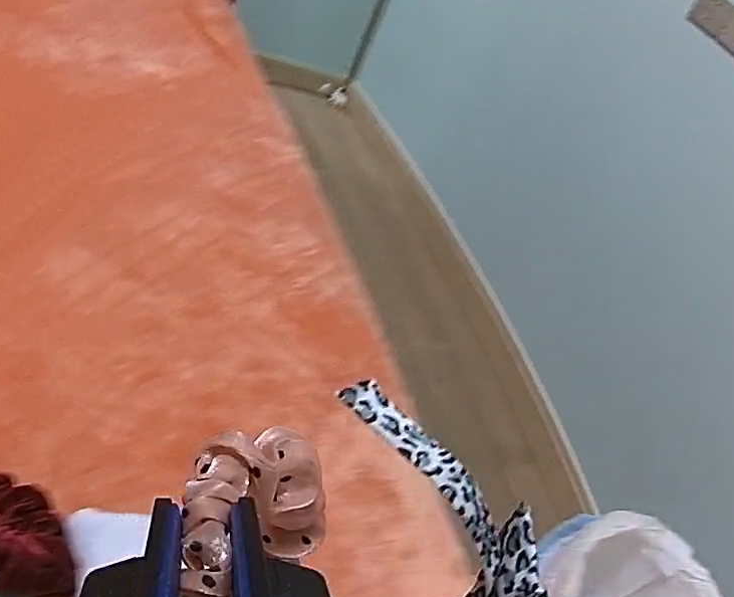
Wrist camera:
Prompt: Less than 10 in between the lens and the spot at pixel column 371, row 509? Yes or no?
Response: no

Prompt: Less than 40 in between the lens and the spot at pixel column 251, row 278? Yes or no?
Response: yes

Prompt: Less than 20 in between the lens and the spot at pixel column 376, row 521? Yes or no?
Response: yes

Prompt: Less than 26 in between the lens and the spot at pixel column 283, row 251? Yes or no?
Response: yes

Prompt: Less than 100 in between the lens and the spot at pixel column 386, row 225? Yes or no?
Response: yes

